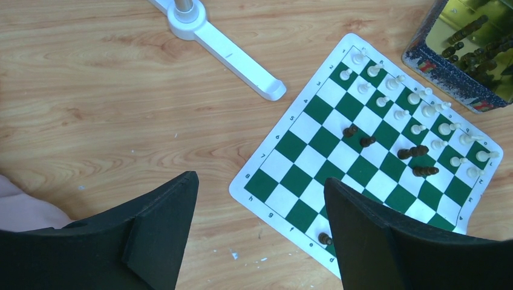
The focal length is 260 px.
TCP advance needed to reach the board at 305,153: 6.6 in
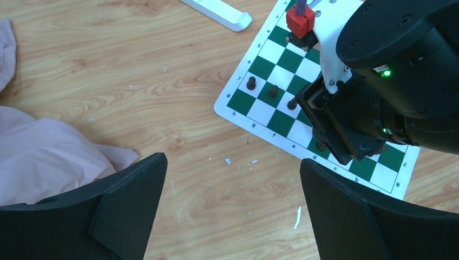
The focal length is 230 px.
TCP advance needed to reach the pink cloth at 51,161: 2.1 in
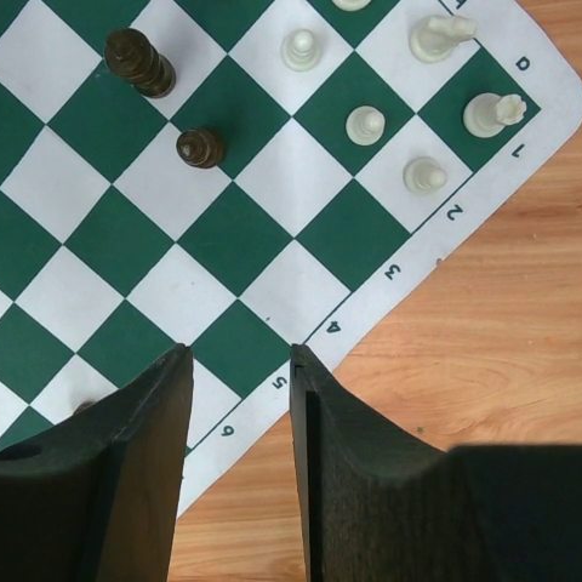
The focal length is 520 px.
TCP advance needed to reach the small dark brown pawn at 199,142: 3.3 in
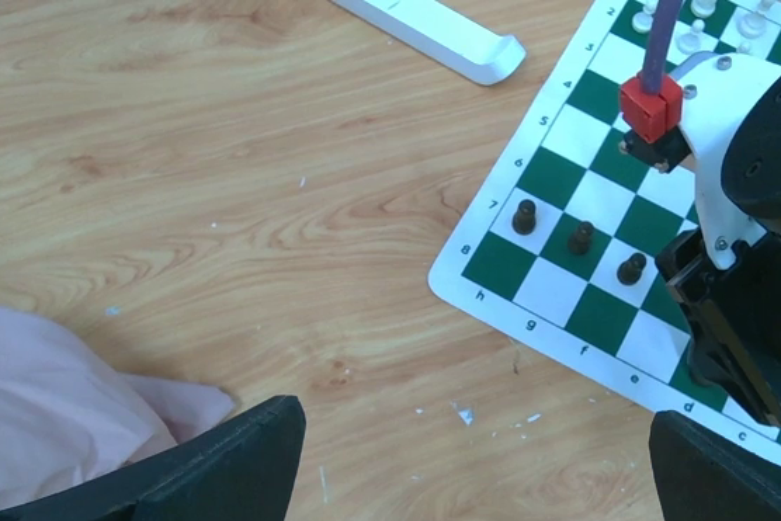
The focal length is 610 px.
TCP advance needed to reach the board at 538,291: 7.8 in
